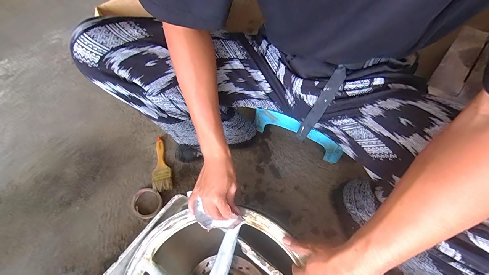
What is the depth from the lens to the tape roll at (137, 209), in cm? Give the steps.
Edges: (146, 187), (146, 219)
Physical size across the line of sight: about 9.5 cm
Apparent size = 219 - 187 = 32 px
Focal length: about 230 px
Depth = focal length * physical size / apparent size = 230 * 9.5 / 32 = 68.3 cm
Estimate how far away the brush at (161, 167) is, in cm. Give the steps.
Edges: (159, 136), (162, 191)
Physical size across the line of sight: about 17.3 cm
Apparent size = sqrt((162 - 159)^2 + (191 - 136)^2) = 55 px
Depth = focal length * physical size / apparent size = 230 * 17.3 / 55 = 72.3 cm
